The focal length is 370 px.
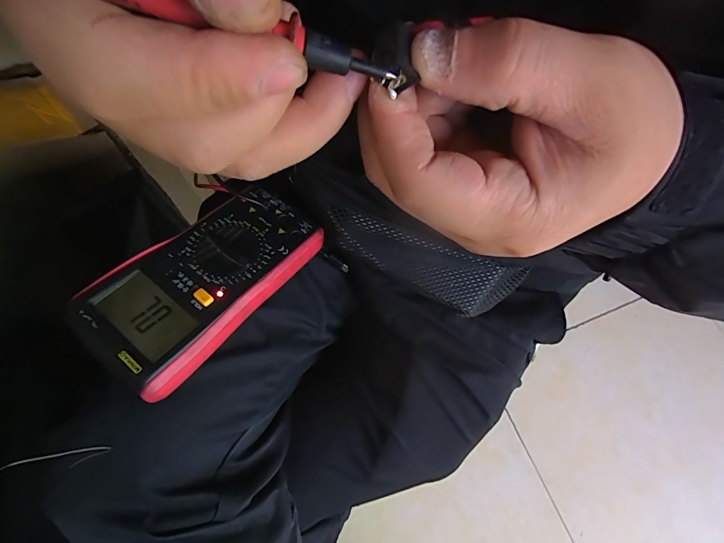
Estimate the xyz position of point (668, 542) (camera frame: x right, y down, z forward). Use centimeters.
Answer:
(59.0, 52.3, 71.4)

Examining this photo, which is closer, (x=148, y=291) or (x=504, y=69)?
(x=504, y=69)

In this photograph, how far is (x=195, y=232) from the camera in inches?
10.81

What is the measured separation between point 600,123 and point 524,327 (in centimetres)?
23.3

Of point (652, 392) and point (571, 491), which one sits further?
point (652, 392)

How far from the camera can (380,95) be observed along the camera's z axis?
0.11 meters

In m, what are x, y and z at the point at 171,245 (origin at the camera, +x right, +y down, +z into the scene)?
(-0.137, -0.019, 0.267)

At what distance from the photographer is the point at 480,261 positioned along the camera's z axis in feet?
0.90

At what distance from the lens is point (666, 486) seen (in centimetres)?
75.2

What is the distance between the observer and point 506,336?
1.015ft

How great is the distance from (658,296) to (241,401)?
0.844 feet

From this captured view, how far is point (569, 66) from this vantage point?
0.323ft

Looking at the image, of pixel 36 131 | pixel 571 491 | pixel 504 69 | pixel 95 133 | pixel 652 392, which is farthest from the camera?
pixel 652 392

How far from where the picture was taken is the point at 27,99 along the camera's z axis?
40.8 centimetres

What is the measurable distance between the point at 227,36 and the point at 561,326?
31.9cm

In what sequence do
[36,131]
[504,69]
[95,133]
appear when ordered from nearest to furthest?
[504,69] → [36,131] → [95,133]

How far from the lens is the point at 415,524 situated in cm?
73.5

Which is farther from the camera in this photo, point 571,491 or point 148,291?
point 571,491

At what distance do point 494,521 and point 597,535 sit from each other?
0.610 feet

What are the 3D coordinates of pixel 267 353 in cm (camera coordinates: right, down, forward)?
(-7.1, 6.2, 28.1)

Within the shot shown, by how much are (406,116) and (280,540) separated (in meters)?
0.31

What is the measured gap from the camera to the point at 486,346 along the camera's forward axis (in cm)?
31.2

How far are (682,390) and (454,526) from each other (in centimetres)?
59.1
